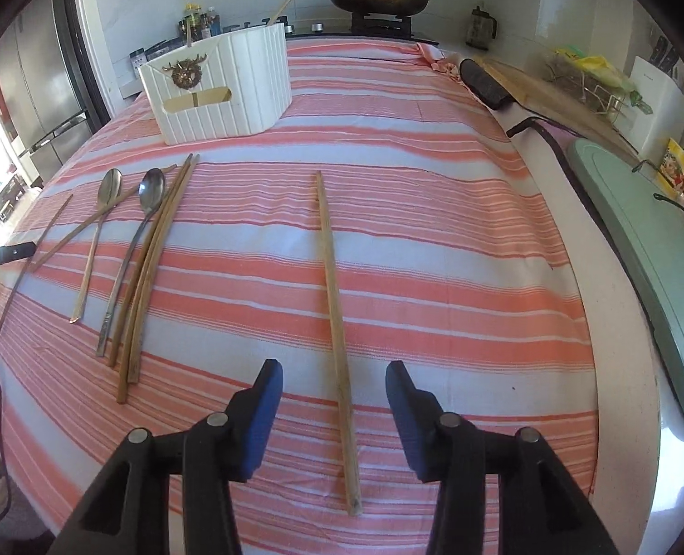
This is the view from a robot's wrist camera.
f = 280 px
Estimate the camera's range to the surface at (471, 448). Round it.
approx. 6 cm
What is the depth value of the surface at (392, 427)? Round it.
approx. 12 cm
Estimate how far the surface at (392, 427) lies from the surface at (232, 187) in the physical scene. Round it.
approx. 22 cm
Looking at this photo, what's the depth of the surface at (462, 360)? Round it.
approx. 13 cm
